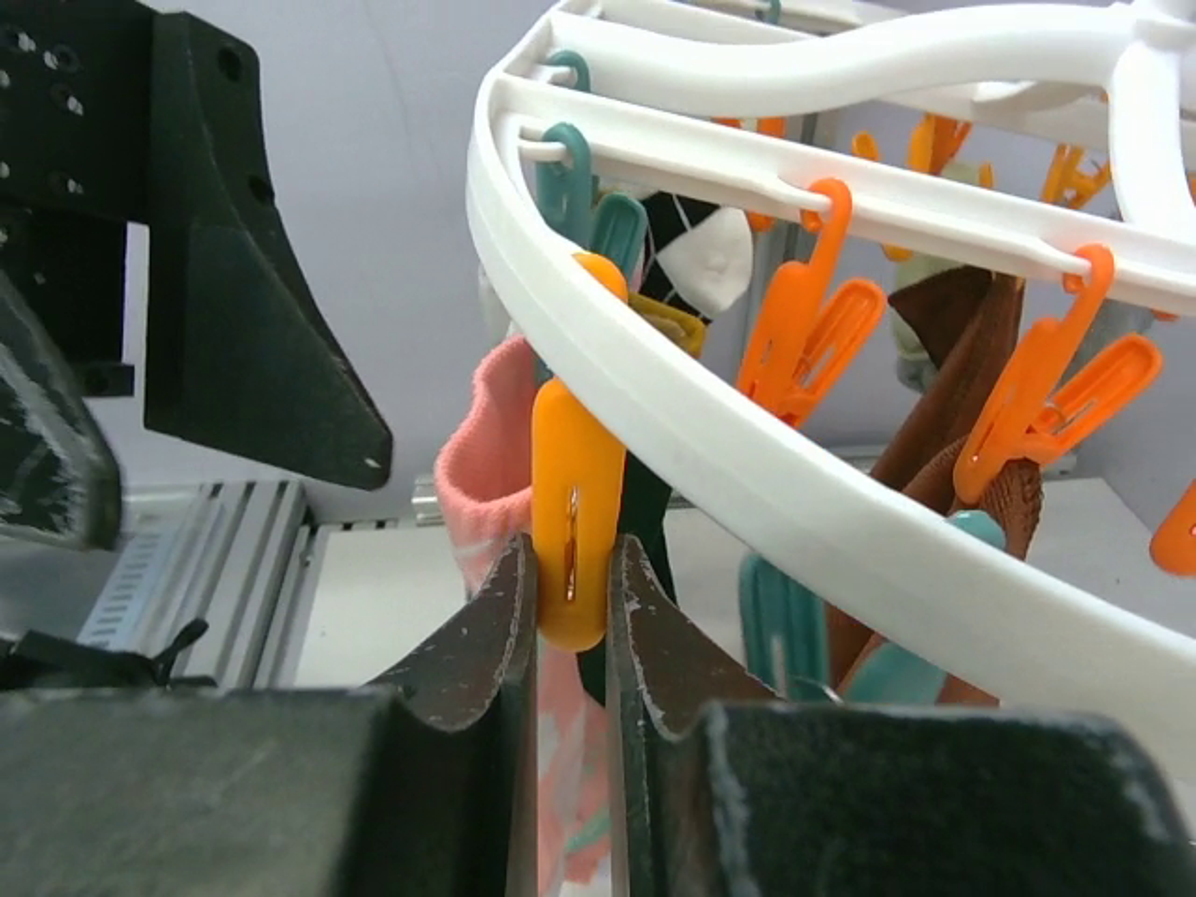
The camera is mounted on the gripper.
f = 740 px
How far should the jaws open to grab the clip @ 574,486? (Unit: millimetres) A rough figure will do. -> 15 mm
